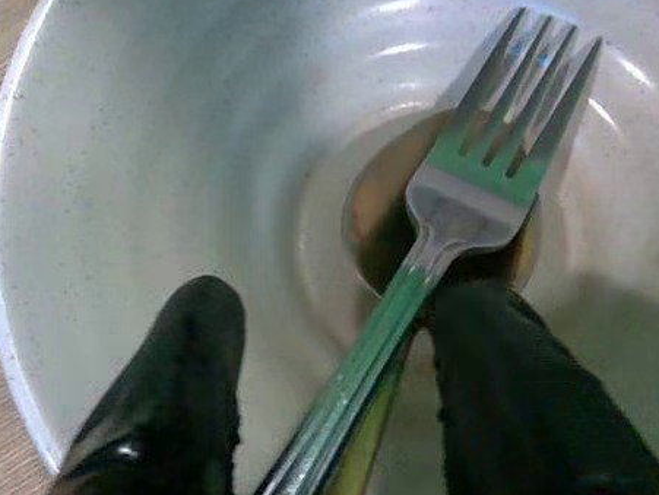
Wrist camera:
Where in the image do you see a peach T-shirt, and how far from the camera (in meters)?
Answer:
No peach T-shirt in view, so I can't say.
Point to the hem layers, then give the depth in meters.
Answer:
I don't see the hem layers anywhere in the frame.
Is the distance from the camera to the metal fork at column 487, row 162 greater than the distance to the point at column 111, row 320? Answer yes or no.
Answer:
yes
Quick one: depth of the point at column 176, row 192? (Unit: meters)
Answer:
0.125 metres
